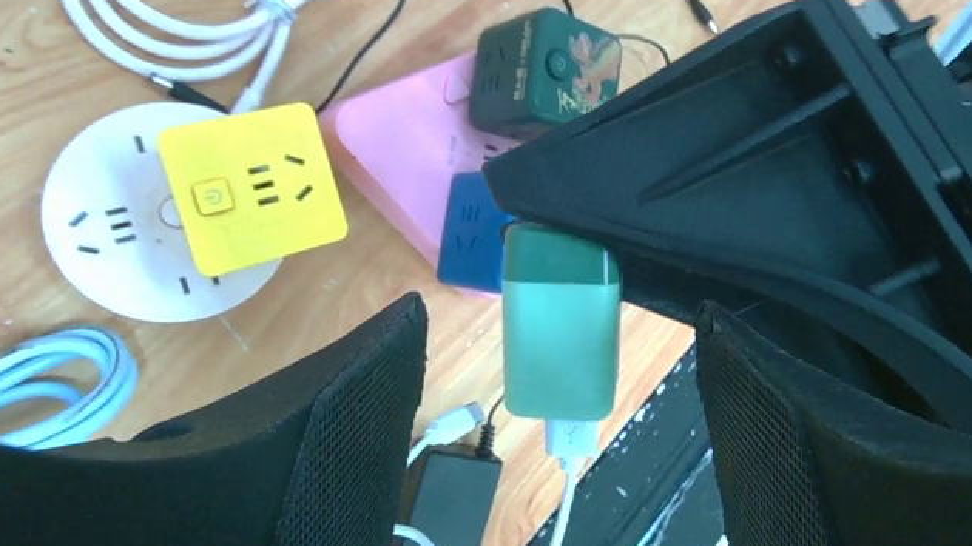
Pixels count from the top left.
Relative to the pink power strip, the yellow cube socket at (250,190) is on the left in the image.
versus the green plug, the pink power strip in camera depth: farther
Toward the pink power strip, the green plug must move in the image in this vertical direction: up.
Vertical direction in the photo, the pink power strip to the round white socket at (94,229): down.
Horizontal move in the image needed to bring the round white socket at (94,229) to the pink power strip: right.
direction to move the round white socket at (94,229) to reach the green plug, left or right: right
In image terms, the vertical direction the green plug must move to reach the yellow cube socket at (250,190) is up.
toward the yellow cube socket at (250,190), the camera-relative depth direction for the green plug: farther
